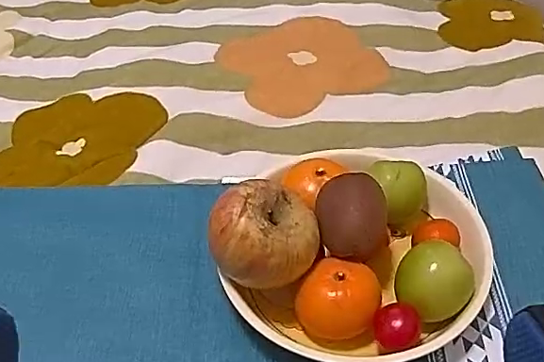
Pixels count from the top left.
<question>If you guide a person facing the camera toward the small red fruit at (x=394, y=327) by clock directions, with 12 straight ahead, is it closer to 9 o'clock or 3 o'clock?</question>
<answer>9 o'clock</answer>
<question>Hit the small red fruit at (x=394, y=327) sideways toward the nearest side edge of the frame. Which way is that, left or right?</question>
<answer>right</answer>
